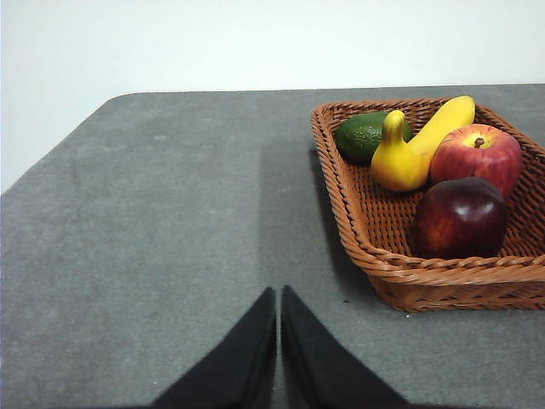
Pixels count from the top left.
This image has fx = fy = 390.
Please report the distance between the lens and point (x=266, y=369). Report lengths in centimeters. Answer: 9.7 centimeters
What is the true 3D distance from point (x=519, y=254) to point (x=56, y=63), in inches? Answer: 29.4 inches
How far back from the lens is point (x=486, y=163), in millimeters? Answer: 306 millimeters
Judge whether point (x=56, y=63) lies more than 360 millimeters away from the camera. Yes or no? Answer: Yes
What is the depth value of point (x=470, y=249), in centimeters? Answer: 26.1 centimeters
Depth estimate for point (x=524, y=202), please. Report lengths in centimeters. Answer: 32.9 centimeters
